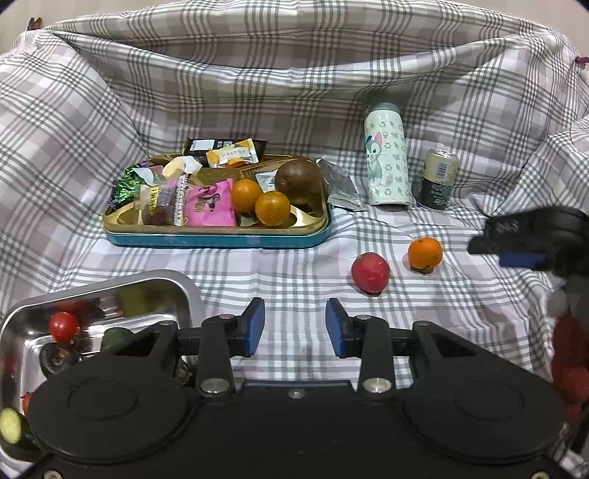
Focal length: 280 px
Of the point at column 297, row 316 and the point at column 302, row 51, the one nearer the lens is the point at column 297, row 316.
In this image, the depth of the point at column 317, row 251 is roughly 304 millimeters.
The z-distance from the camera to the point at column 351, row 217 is 343 millimeters.
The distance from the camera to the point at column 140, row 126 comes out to 401 millimeters.
